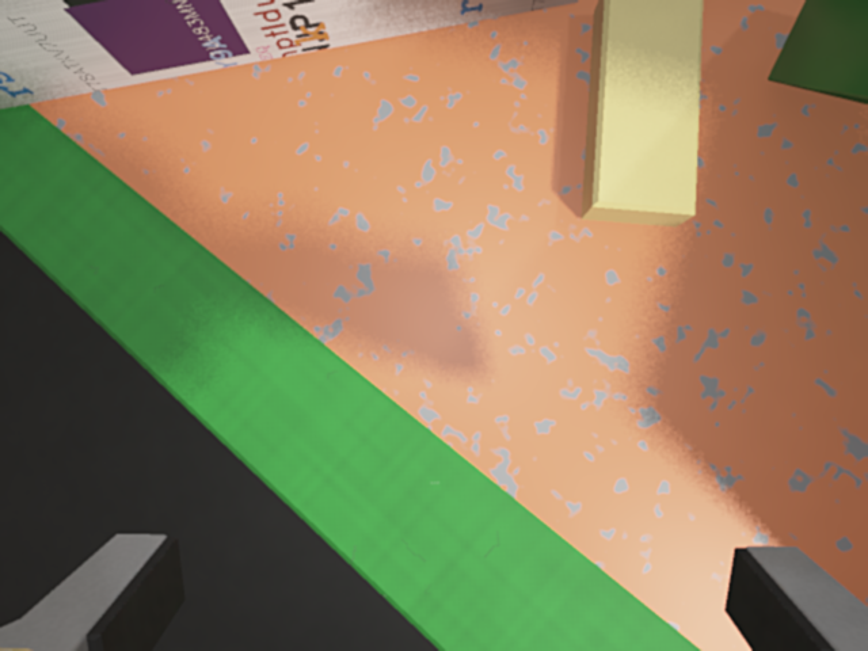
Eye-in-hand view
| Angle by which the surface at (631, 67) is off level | 0° |
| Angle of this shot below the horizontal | 84° |
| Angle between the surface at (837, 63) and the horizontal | 90° |
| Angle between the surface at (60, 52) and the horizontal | 90° |
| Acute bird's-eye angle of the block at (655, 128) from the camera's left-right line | 85° |
